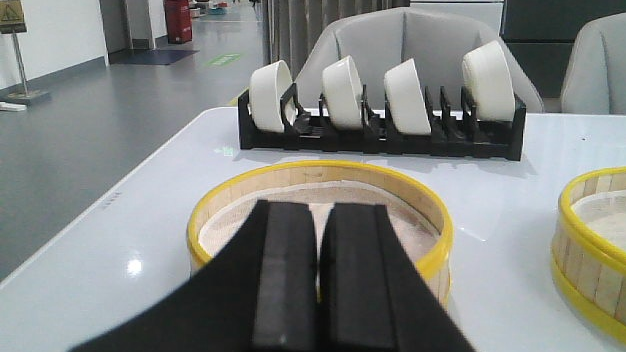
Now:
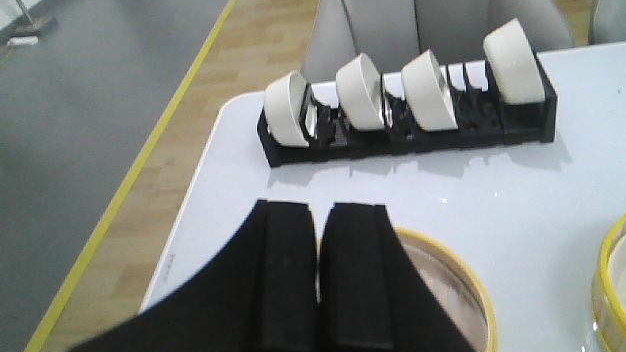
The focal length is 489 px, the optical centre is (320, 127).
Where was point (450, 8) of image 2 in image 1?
[433, 72]
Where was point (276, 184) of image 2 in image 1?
[243, 160]
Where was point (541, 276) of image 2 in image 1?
[501, 240]
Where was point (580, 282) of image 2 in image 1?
[540, 247]
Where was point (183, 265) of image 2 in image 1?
[129, 198]
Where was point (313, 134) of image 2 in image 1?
[291, 123]
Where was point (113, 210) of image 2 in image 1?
hidden
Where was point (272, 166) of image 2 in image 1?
[242, 148]
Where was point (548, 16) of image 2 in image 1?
[521, 84]
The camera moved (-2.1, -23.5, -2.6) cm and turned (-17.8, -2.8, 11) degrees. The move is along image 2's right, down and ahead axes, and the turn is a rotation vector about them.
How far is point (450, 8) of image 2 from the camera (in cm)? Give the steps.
Same point in image 1: (433, 72)
Lens distortion: small
Without the rotation = (433, 72) rotated by (17.8, 2.8, -11) degrees = (441, -120)
Shift in y = -120 - 8 = -128 px
Pixels from centre = -120 - 127 = -247 px
Depth = (focal length × move down - pixels from centre × move ahead) / shift = (489 × (-23.5) - (-247) × (-2.6)) / (-128) = (-11491.5 - 642.2) / (-128) = -12133.7 / (-128) = 94.8 cm
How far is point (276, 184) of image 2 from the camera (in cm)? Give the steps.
Same point in image 1: (243, 160)
Lens distortion: small
Without the rotation = (243, 160) rotated by (17.8, 2.8, -11) degrees = (259, 19)
Shift in y = 19 - 184 = -165 px
Pixels from centre = 19 - 127 = -108 px
Depth = (focal length × move down - pixels from centre × move ahead) / shift = (489 × (-23.5) - (-108) × (-2.6)) / (-165) = (-11491.5 - 280.8) / (-165) = -11772.3 / (-165) = 71.3 cm
